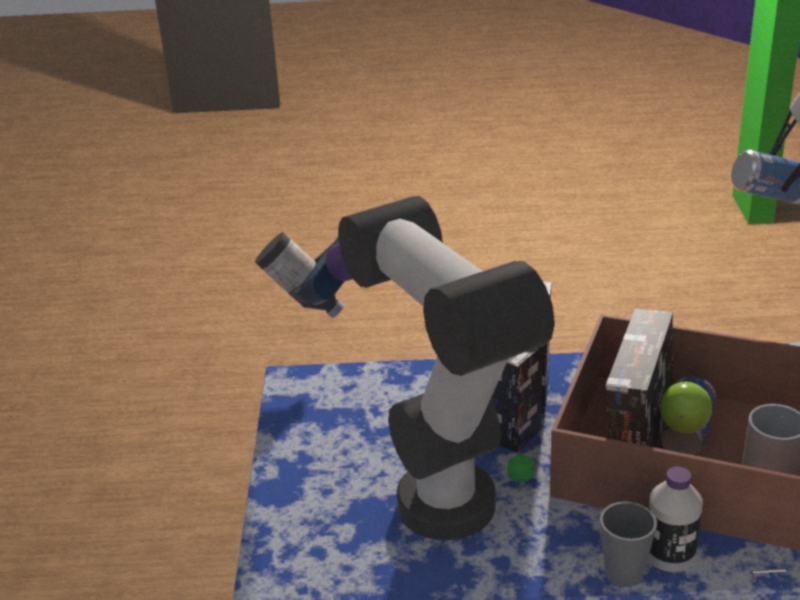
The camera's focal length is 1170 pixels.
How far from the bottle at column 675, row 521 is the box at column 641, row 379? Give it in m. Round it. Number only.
0.2
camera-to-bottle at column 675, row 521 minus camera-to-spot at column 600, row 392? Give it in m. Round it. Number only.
-0.4
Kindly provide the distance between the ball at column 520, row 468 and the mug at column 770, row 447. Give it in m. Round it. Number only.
0.3
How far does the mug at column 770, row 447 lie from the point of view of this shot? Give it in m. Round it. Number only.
1.6
